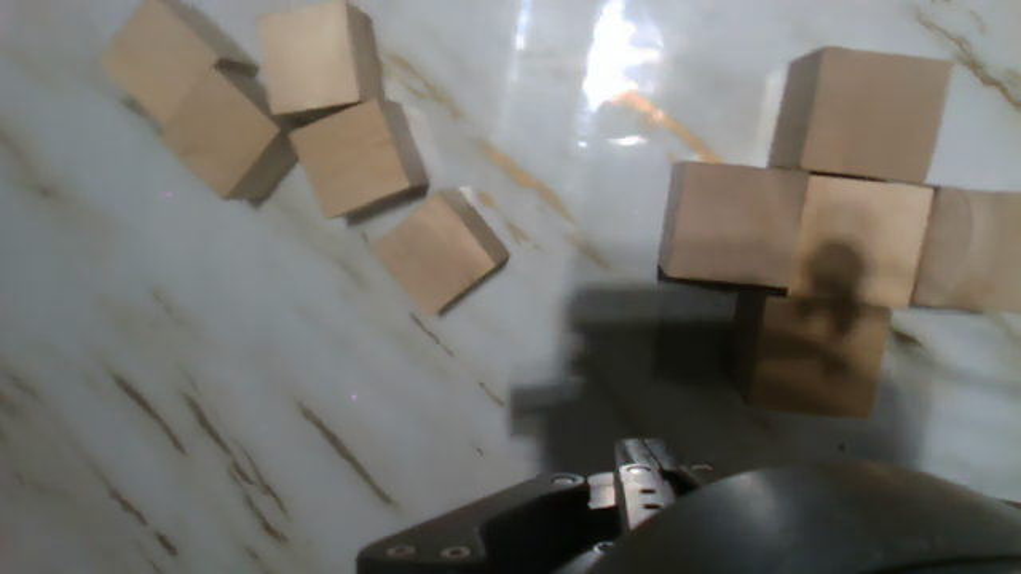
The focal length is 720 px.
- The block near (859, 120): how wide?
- 7.3 cm
